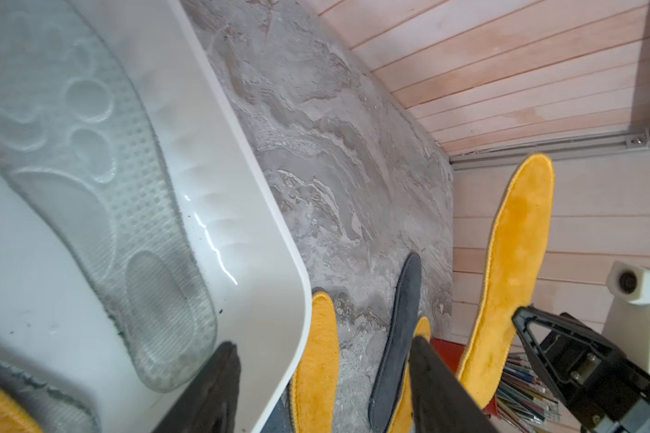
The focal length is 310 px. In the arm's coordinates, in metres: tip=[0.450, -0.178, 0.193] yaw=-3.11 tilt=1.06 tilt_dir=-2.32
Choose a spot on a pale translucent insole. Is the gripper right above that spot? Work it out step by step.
Pale translucent insole: at (29, 81)
Going straight down, the gripper lands at: (121, 296)
Error right in the image: about -0.058 m
Error up in the image: about 0.112 m
Image right, in the arm's axes = (cos(yaw), sin(yaw)) = (cos(-3.11), sin(-3.11)) = (-1.000, -0.032)
Image up, in the arm's axes = (-sin(yaw), cos(yaw)) = (0.032, -1.000)
Move = error right * image right + error up * image up = -0.058 * (-1.000, -0.032) + 0.112 * (0.032, -1.000) = (0.062, -0.110) m
Target = tip + move = (0.450, -0.178) + (0.062, -0.110) = (0.512, -0.288) m
Distance to move = sqrt(0.062^2 + (-0.110)^2) = 0.126 m
Lined up (within 0.02 m)? 0.126 >= 0.02, so no
